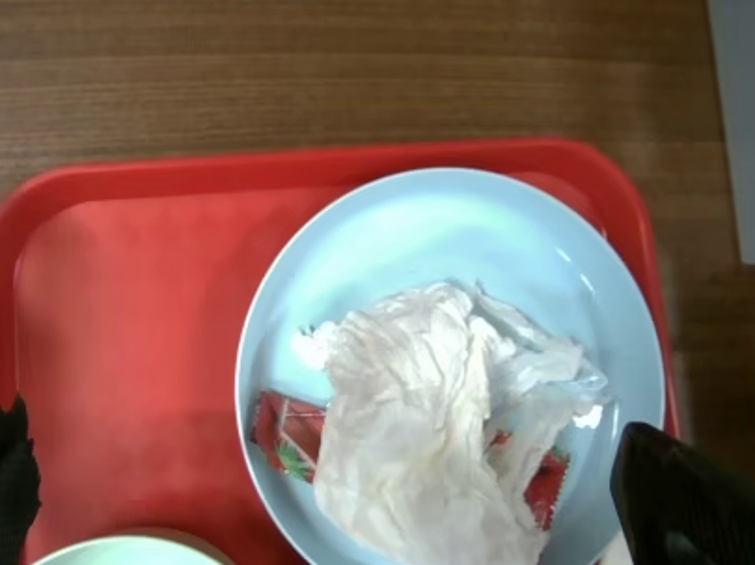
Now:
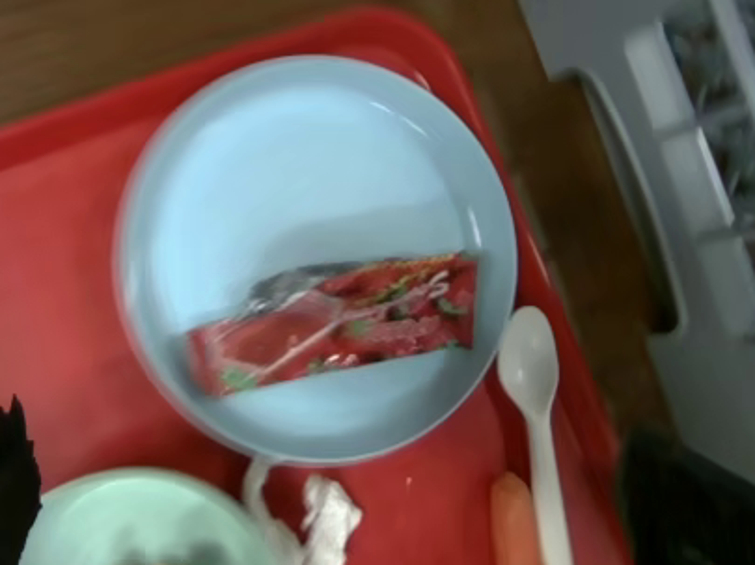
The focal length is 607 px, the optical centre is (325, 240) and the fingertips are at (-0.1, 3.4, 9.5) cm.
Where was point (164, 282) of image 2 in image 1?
[273, 348]
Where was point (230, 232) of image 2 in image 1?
[350, 319]
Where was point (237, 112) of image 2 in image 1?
[401, 207]
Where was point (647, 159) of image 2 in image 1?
out of view
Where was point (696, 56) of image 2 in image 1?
out of view
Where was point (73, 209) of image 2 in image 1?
[216, 254]
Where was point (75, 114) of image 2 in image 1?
[246, 166]
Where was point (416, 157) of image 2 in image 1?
[572, 307]
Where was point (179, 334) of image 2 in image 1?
[258, 397]
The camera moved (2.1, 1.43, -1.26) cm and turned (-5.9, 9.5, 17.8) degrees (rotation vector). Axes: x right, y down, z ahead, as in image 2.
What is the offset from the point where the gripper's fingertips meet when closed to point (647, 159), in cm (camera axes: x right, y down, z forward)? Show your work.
Same point in image 1: out of view, so can't triangulate
Depth by eye ~ 29.3 cm
Right of the camera ~ 15.7 cm
Down from the camera ~ -4.0 cm
From the fingertips = (right, down, depth) - fingertips = (15.7, -4.0, 29.3) - (-0.1, 3.4, 9.5) = (15.8, -7.4, 19.8) cm
Between the fingers? no
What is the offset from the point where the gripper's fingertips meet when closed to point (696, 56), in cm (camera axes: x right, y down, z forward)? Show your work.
Same point in image 1: out of view, so can't triangulate
Depth by eye ~ 26.1 cm
Right of the camera ~ 16.2 cm
Down from the camera ~ -8.0 cm
From the fingertips = (right, down, depth) - fingertips = (16.2, -8.0, 26.1) - (-0.1, 3.4, 9.5) = (16.3, -11.4, 16.6) cm
Between the fingers? no
